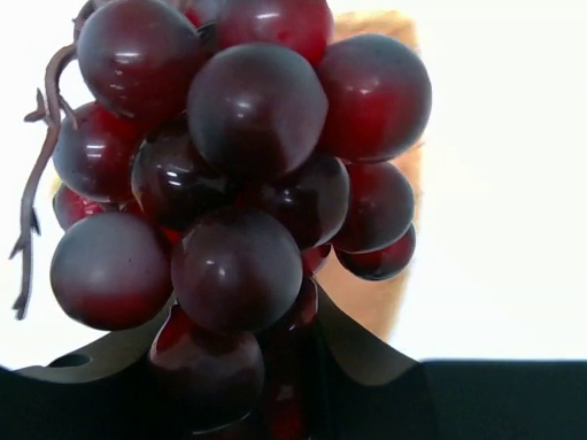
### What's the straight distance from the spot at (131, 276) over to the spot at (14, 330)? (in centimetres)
29.3

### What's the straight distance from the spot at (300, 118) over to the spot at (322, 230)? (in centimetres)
2.7

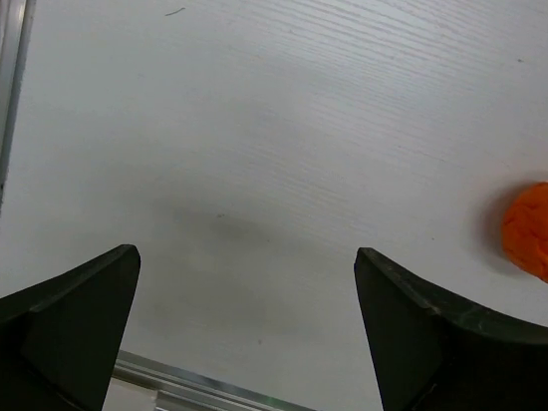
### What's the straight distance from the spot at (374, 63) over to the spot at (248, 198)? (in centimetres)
12.1

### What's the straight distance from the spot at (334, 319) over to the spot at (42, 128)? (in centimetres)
25.2

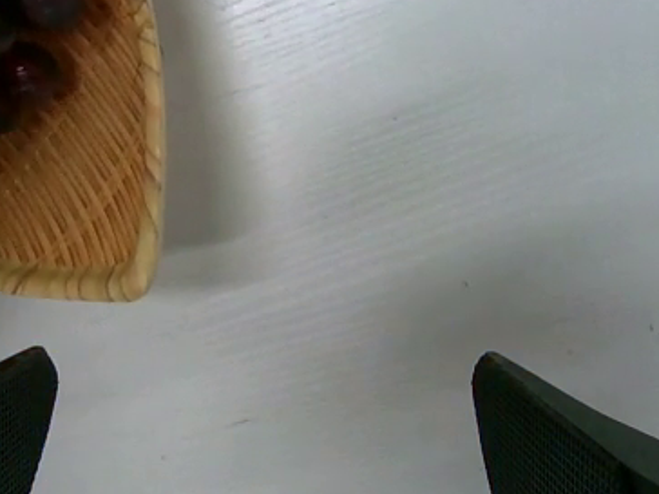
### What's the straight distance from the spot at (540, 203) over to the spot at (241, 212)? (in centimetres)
11.4

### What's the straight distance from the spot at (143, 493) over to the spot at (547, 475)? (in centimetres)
25.7

